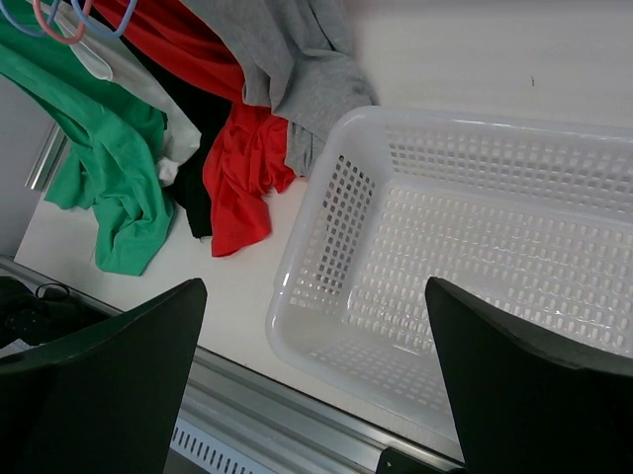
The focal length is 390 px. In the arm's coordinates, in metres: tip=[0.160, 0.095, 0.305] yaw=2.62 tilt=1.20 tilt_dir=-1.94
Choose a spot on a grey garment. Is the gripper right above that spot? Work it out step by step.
Grey garment: at (291, 44)
Where the gripper would land: (420, 329)
Offset right in the image: about -0.108 m
Offset up in the image: about 0.320 m
Image right, in the arm's axes = (cos(yaw), sin(yaw)) = (cos(2.62), sin(2.62)) = (-0.867, 0.498)
Image up, in the arm's axes = (-sin(yaw), cos(yaw)) = (-0.498, -0.867)
Move = offset right * image right + offset up * image up = -0.108 * (-0.867, 0.498) + 0.320 * (-0.498, -0.867) = (-0.066, -0.331) m
Target = tip + move = (0.160, 0.095) + (-0.066, -0.331) = (0.094, -0.236) m
Distance to move = sqrt((-0.066)^2 + (-0.331)^2) = 0.338 m
Lined up (within 0.02 m)? 0.338 >= 0.02, so no
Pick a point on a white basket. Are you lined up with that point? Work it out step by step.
White basket: at (512, 209)
Where the gripper would land: (420, 329)
Offset right in the image: about 0.105 m
Offset up in the image: about 0.120 m
Image right, in the arm's axes = (cos(yaw), sin(yaw)) = (cos(2.62), sin(2.62)) = (-0.867, 0.498)
Image up, in the arm's axes = (-sin(yaw), cos(yaw)) = (-0.498, -0.867)
Move = offset right * image right + offset up * image up = 0.105 * (-0.867, 0.498) + 0.120 * (-0.498, -0.867) = (-0.151, -0.052) m
Target = tip + move = (0.160, 0.095) + (-0.151, -0.052) = (0.009, 0.043) m
Distance to move = sqrt((-0.151)^2 + (-0.052)^2) = 0.160 m
Lined up (within 0.02 m)? 0.160 >= 0.02, so no
